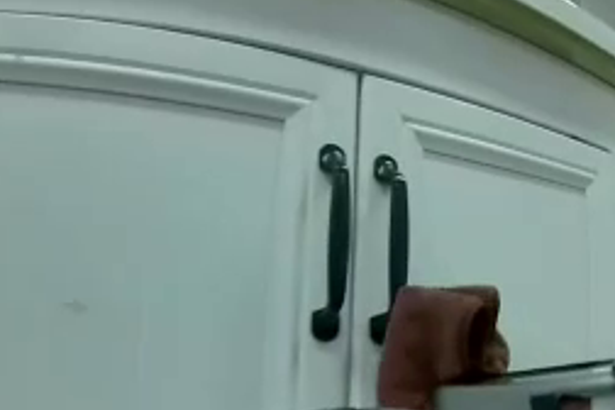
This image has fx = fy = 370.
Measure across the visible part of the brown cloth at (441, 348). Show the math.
Actual size ≈ 6.6 cm
Endpoints: (384, 348), (506, 348)
Apparent size = 506 - 384 = 122 px
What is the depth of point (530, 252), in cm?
29.1
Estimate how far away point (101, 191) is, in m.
0.19
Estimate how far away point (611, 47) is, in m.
0.34
